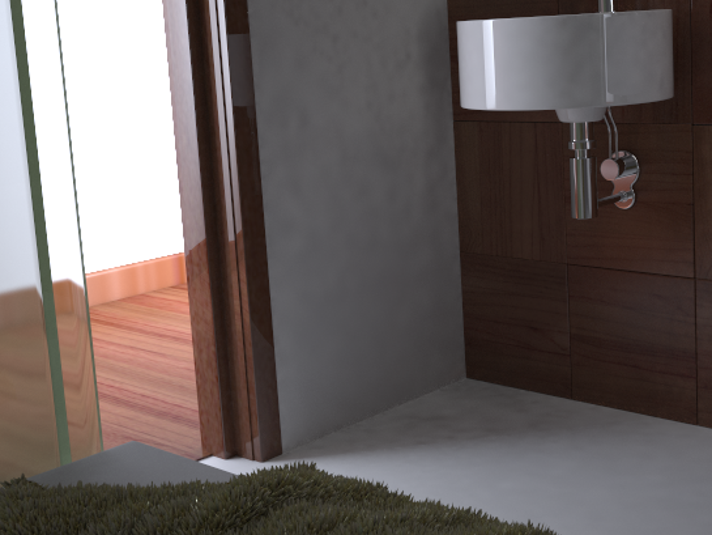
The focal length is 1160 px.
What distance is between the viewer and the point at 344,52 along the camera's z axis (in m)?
2.46

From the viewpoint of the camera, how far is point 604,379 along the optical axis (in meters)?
2.57

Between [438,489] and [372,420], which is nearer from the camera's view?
[438,489]

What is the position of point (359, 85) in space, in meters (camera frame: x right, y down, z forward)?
(0.01, -0.39, 2.50)

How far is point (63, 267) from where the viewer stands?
118 cm

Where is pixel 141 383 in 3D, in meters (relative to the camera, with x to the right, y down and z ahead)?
(-0.54, 0.29, 3.00)

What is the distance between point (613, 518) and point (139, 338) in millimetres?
1814

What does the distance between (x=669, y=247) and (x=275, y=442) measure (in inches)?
36.0

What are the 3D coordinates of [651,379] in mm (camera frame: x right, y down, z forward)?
(637, 242, 2484)

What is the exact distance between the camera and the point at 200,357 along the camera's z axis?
95.8 inches

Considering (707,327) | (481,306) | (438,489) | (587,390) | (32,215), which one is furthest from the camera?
(481,306)

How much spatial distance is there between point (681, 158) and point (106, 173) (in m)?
2.19

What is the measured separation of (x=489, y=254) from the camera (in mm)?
2736

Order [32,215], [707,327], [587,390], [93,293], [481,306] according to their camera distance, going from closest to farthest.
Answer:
1. [32,215]
2. [707,327]
3. [587,390]
4. [481,306]
5. [93,293]

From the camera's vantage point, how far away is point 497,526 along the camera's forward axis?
839 mm

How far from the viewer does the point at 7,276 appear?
1136 millimetres

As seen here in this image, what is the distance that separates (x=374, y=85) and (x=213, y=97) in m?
0.41

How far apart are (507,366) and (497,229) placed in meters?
0.33

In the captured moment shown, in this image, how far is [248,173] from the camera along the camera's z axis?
2305 mm

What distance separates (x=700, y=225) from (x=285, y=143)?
86 centimetres

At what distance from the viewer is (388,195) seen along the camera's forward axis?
260 centimetres

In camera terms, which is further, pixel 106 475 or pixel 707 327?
pixel 707 327

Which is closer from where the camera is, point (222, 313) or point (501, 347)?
point (222, 313)
